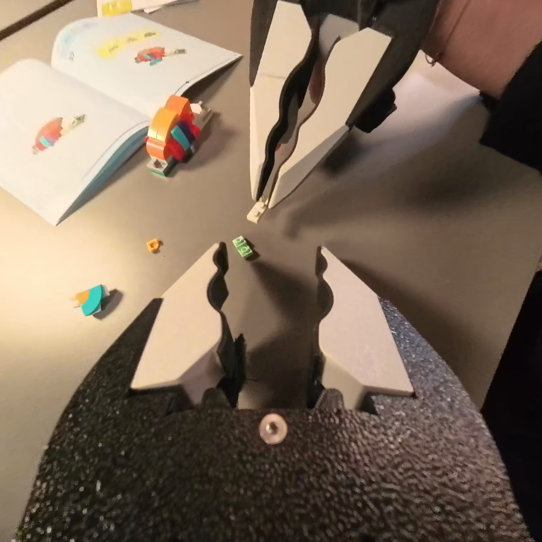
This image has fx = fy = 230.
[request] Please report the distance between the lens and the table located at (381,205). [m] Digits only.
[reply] 0.175
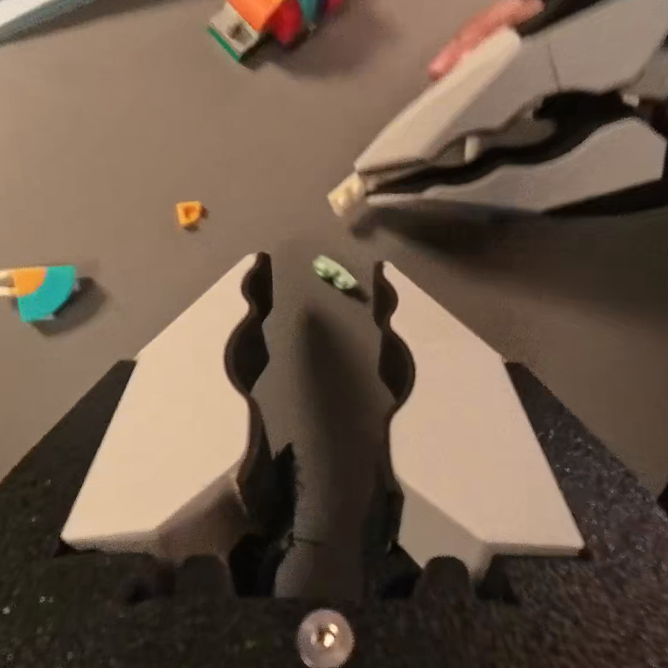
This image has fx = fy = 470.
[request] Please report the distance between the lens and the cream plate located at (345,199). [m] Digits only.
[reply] 0.171
